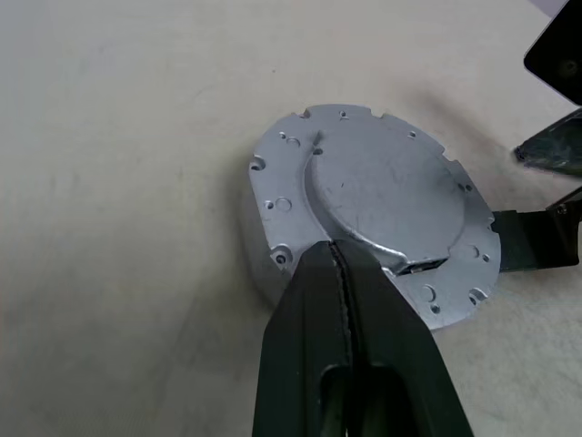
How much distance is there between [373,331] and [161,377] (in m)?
0.07

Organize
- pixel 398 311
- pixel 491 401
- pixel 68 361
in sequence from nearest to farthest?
pixel 398 311, pixel 68 361, pixel 491 401

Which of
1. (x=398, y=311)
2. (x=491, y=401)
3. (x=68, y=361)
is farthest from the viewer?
(x=491, y=401)

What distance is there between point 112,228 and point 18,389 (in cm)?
5.3

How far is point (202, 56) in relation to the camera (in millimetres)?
187

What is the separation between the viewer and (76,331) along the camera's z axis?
0.10m

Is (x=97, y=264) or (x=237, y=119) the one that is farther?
(x=237, y=119)

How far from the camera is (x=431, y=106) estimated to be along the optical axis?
0.23 metres

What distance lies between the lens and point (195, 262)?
0.13 metres

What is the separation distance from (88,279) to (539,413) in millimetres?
161

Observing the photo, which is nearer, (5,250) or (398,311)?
(398,311)

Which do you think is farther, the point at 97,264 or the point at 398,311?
the point at 97,264

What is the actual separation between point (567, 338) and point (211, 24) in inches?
9.40

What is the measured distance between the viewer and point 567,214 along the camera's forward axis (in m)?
0.16

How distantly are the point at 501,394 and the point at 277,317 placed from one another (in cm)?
10.7

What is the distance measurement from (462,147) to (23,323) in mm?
225

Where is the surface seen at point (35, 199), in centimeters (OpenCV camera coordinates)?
(-8.9, -0.7, 12.2)

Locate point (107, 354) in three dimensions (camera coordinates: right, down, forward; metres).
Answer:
(-0.053, 0.039, 0.102)

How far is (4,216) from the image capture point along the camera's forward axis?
0.12 metres

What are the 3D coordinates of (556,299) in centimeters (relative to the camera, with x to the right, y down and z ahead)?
(11.9, 3.6, 16.0)

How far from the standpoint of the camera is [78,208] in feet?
0.41

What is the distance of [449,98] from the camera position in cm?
24.2

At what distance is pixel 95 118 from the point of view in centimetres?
14.7
